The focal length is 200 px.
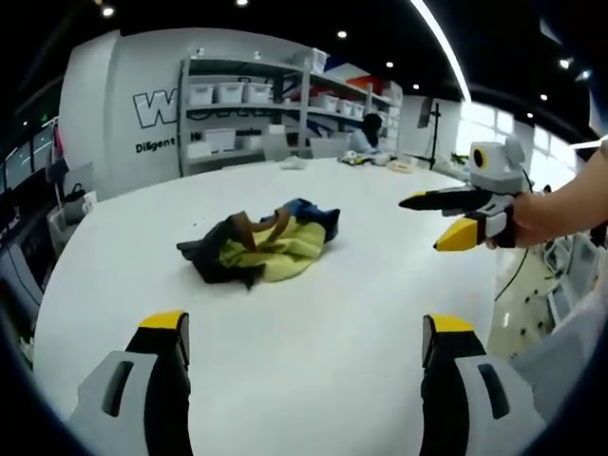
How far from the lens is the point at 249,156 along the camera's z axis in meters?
2.635

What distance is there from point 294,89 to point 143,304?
133.12 inches

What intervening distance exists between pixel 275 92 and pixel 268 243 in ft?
10.058

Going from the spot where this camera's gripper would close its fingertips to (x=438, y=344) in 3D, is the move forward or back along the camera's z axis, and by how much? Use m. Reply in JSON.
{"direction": "back", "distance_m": 0.058}

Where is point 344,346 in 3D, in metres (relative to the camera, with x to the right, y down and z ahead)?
(0.042, 0.137, 0.200)

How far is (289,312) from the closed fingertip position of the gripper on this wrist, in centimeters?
13.6

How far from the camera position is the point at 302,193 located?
669mm

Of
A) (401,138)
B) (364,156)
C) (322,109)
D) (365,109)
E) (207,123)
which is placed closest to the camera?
(364,156)

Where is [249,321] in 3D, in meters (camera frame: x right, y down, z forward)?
(-0.073, 0.118, 0.224)

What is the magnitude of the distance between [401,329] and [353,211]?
1.252 feet

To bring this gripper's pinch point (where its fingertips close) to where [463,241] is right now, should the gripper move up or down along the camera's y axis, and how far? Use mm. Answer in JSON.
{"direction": "up", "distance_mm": 36}

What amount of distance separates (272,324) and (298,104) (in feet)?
10.214

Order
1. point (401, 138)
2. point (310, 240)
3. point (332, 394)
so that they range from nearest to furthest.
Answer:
point (332, 394) → point (310, 240) → point (401, 138)

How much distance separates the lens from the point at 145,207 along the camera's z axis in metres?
0.518

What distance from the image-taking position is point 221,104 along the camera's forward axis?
5.338ft

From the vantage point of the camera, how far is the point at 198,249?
0.863 feet

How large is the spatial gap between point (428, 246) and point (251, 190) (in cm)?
57.1

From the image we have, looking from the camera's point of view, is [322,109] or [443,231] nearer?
[443,231]

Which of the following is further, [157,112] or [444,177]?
[157,112]

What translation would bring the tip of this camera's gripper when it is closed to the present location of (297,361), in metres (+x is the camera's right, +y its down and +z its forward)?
(-0.008, 0.094, 0.057)

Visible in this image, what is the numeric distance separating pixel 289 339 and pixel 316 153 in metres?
1.434

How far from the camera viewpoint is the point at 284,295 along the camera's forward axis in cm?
26.9

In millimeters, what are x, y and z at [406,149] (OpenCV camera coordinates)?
(2708, -2120, 4779)

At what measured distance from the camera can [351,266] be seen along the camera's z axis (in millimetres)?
337

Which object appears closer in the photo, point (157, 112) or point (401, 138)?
point (157, 112)

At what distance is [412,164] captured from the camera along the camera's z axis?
1.538 meters

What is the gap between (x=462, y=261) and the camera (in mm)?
348
